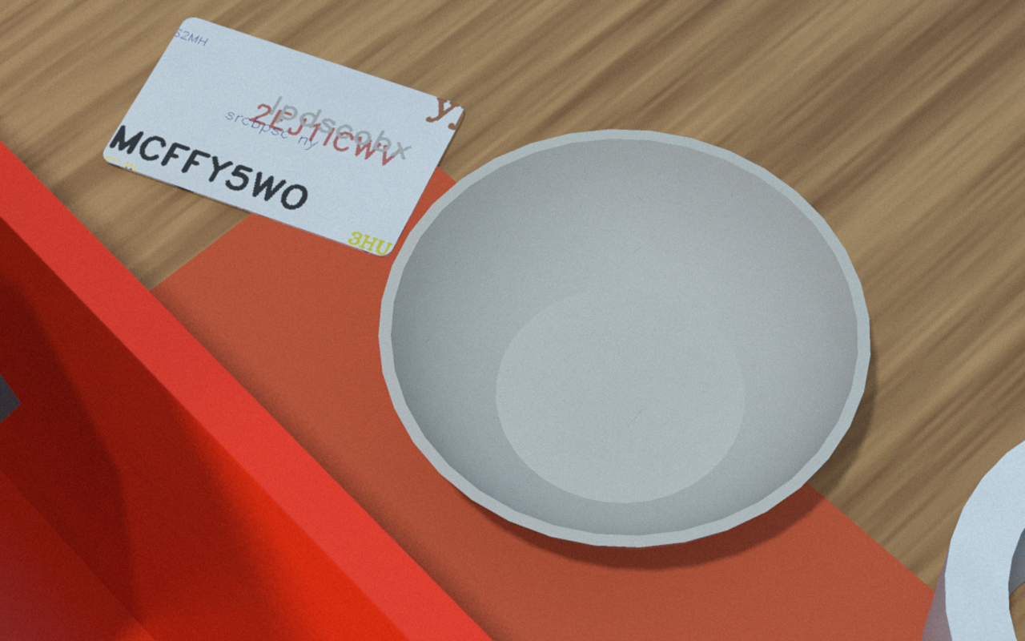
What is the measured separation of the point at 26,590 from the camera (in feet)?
2.012

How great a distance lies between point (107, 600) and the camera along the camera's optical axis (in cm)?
61.2

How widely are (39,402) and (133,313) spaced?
0.308 feet

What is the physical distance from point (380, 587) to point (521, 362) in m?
0.222

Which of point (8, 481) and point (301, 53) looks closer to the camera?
point (8, 481)

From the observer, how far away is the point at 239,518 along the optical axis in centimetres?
46.5

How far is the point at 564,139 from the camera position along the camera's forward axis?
2.114 ft

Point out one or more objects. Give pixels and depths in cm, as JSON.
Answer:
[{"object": "bowl", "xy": [624, 338], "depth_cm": 64.9}]

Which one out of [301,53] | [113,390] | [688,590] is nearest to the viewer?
[113,390]

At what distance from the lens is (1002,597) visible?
0.561m

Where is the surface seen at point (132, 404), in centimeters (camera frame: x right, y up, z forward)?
(-7.2, -1.6, 47.7)

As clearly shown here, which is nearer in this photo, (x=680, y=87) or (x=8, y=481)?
(x=8, y=481)

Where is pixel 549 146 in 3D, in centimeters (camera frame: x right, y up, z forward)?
(1.0, 4.5, 64.3)

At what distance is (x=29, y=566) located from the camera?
61.7cm

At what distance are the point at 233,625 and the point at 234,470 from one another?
8.7 centimetres

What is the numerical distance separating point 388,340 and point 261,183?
0.088 m

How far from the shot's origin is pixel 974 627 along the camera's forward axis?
1.827 feet

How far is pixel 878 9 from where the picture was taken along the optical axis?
0.714 meters
